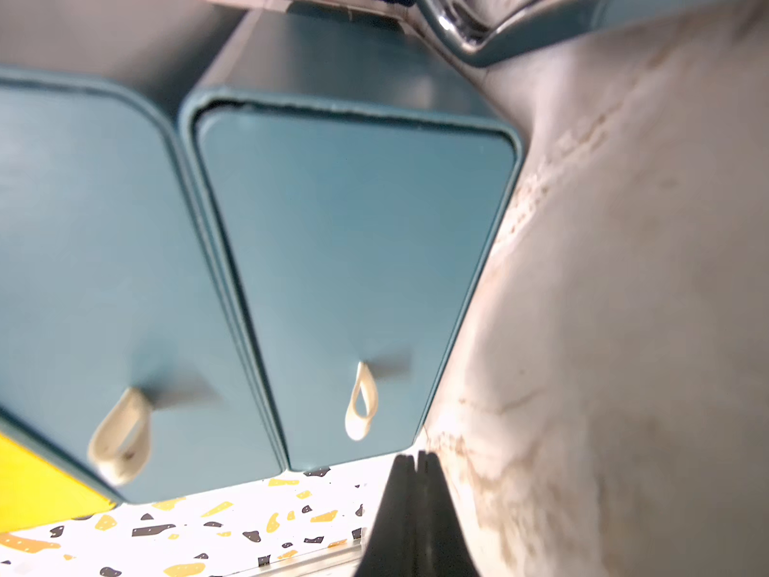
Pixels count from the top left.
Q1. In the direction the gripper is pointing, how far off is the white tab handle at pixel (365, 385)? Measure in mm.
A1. The remaining forward travel before the fingers are even with the white tab handle at pixel (365, 385) is 27mm.

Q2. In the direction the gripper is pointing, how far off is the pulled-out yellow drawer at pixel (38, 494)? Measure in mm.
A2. The remaining forward travel before the fingers are even with the pulled-out yellow drawer at pixel (38, 494) is 16mm.

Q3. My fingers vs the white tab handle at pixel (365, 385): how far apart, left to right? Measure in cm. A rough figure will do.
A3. The off-center distance of the white tab handle at pixel (365, 385) from the gripper centerline is 2cm left.

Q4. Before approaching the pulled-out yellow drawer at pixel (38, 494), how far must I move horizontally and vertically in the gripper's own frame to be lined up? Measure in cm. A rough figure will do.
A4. To center the pulled-out yellow drawer at pixel (38, 494) on the tool axis, the gripper moves 15cm left and 4cm down.

